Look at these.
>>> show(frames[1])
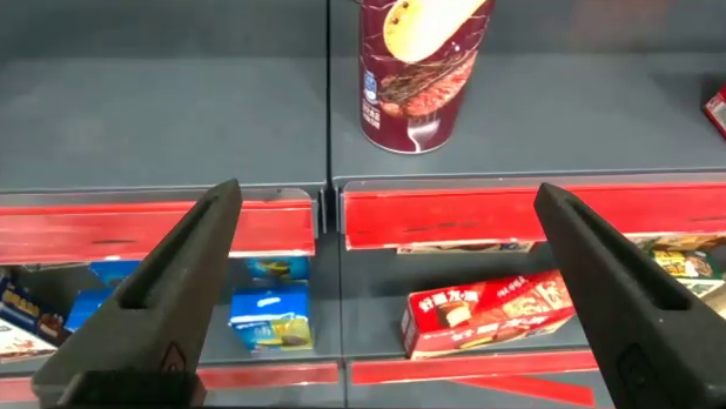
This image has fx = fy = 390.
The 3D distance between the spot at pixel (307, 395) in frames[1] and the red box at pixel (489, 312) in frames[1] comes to 29 cm.
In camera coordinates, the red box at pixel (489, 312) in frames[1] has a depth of 47 cm.
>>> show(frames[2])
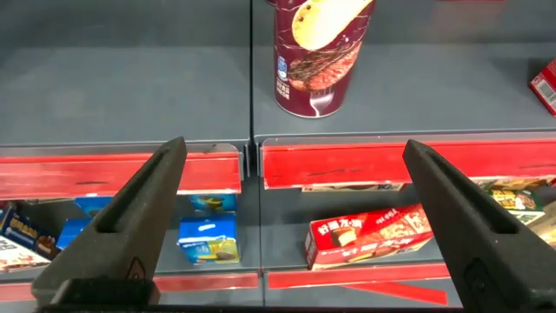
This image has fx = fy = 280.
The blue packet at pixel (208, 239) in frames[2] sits 45 cm from the camera.
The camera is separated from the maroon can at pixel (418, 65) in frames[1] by 19 cm.
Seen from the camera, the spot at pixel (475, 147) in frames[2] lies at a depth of 23 cm.
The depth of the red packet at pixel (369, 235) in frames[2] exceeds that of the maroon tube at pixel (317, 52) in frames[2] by 27 cm.
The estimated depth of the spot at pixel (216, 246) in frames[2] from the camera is 47 cm.
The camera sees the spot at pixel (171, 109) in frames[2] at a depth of 26 cm.
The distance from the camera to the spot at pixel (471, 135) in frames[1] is 25 cm.
